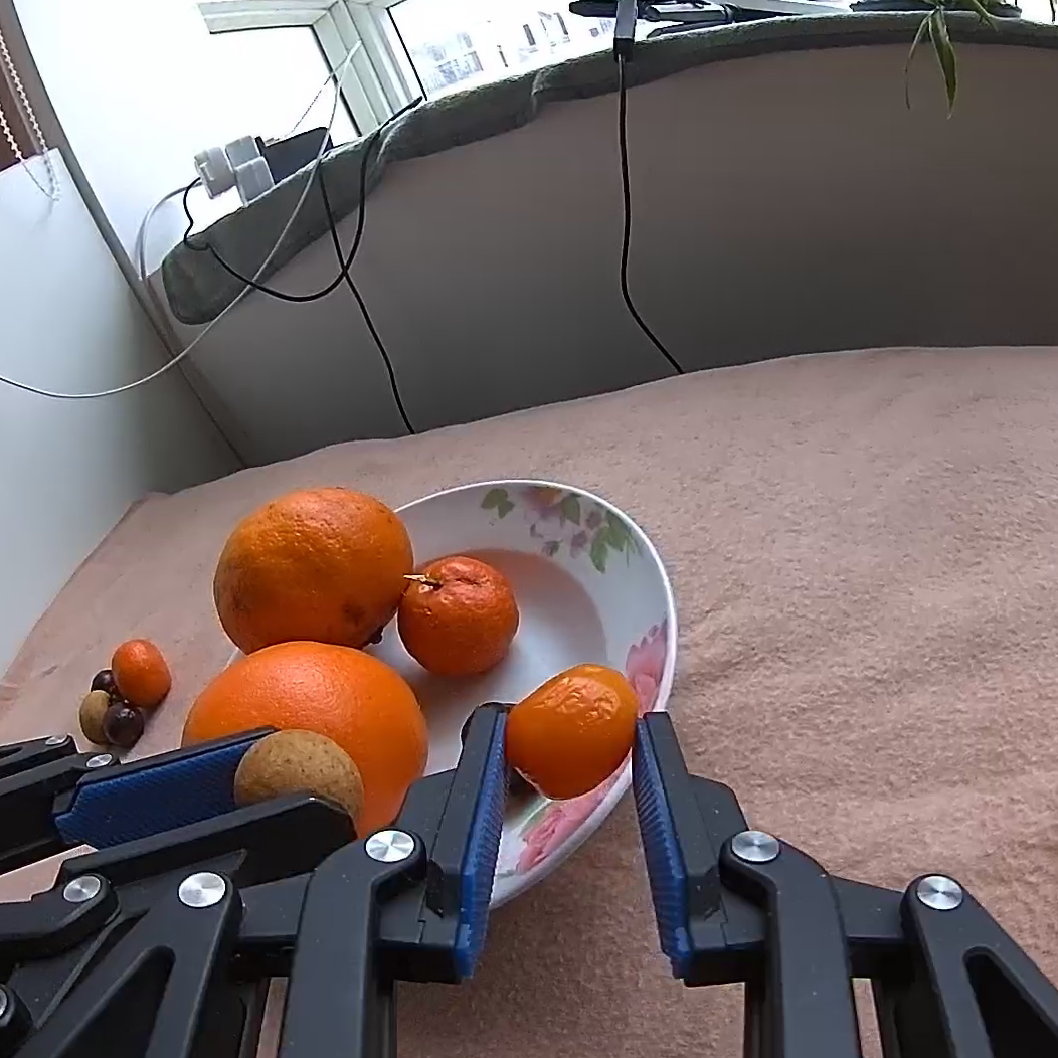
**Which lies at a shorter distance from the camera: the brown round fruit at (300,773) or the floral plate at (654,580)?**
brown round fruit

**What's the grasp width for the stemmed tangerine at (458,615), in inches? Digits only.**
1.6

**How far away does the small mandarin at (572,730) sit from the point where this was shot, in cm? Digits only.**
11.2

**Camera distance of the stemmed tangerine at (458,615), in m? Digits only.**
0.195

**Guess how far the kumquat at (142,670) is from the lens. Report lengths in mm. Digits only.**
264

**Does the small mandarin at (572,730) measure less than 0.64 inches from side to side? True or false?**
false

